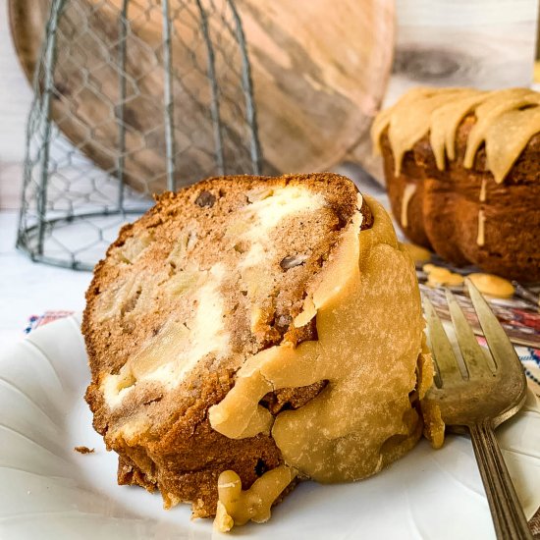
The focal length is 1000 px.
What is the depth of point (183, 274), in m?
0.277
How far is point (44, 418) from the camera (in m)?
0.264
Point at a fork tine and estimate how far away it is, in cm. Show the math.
Location: (494, 332)
Edge pixels: (466, 278), (521, 373)
Size in pixels = sqrt((521 - 466)^2 + (373 - 278)^2) = 110 px
Real size ≈ 3.2 cm
Depth = focal length * real size / size in pixels = 1000 * 3.2 / 110 = 29.1 cm
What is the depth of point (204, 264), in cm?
27.3
